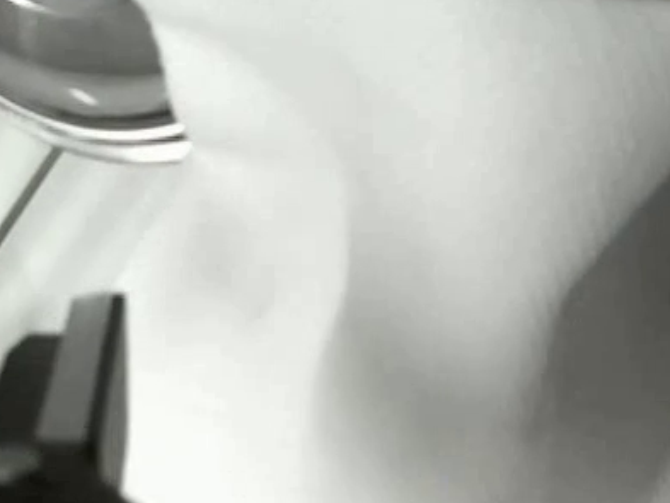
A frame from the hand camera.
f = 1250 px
the surface at (275,237) depth estimate ... 0.184 m
the towel near (392,77) vs the surface at (116,142) nearer ... The towel near (392,77)
depth margin the surface at (606,447) over the surface at (479,104) ... 0.029 m
the surface at (606,447) to the towel near (392,77) straight line ... 0.068 m
the surface at (275,237) to the surface at (116,142) dist ... 0.053 m
the surface at (266,231) distance to camera ... 0.184 m
depth of the surface at (537,462) ... 0.185 m
